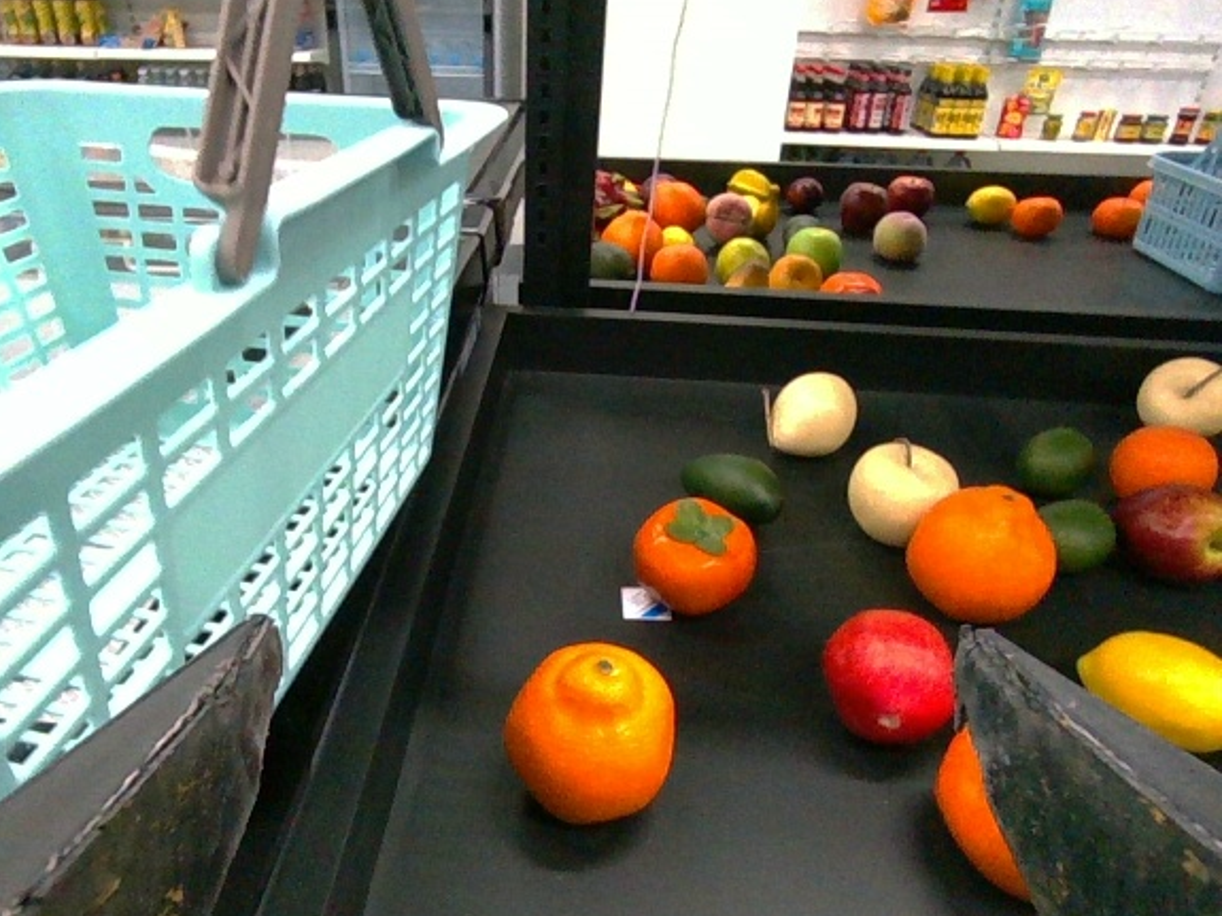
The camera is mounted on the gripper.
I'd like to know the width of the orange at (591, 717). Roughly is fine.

9 cm

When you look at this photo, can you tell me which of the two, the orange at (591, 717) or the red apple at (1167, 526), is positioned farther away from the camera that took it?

the red apple

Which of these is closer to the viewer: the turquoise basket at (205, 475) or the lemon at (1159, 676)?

the turquoise basket

